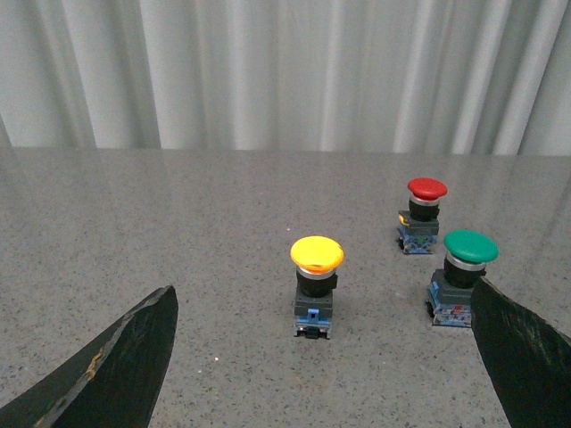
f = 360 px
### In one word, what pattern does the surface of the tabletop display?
Speckled

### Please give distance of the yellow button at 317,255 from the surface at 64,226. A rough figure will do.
About 13 inches.

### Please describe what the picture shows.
The picture shows three push-button components with yellow, red and green caps standing on a brownish-grey surface in front of a pale curtain, with parts of a dark gripper visible at the left and right edges.

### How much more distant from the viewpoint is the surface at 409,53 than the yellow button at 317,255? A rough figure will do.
The surface at 409,53 sits 13 inches further back.

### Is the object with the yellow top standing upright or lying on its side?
The object with the yellow top is standing upright.

